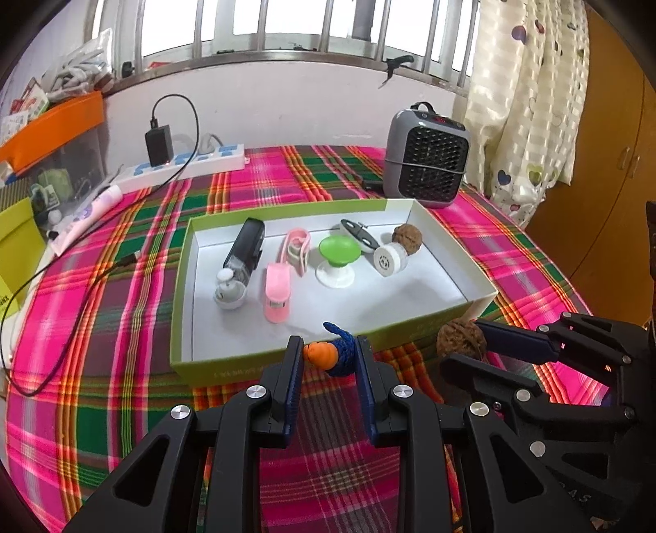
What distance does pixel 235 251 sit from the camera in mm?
188

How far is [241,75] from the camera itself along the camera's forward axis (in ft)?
1.245

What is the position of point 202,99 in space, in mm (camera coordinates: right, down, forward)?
(-268, -382, 388)

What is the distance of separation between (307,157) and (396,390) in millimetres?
448

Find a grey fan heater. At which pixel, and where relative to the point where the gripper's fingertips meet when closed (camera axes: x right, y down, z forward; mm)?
[427,164], offset (125, -179, 147)

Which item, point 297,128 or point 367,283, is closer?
point 367,283

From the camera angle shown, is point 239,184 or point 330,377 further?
point 239,184

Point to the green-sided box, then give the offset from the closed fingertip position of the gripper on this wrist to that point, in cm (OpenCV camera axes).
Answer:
[230,369], offset (-5.5, 1.6, -0.2)

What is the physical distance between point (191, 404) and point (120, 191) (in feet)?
1.175

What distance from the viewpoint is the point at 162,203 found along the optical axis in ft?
0.949

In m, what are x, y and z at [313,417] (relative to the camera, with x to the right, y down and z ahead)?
(-0.009, 0.084, 0.137)

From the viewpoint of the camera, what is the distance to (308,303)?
0.196m

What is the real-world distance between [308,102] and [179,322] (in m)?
0.538

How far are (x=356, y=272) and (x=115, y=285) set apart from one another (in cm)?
23.9

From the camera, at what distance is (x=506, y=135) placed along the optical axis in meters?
0.509

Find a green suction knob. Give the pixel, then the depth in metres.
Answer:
(339, 255), 0.193 metres

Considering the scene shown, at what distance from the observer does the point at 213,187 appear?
1.058 feet

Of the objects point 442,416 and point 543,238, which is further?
point 543,238

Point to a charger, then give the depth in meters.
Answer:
(159,145), 0.306 meters

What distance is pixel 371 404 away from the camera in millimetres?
73

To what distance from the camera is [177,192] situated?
0.313 metres

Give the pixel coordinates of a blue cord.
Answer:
(345, 356)
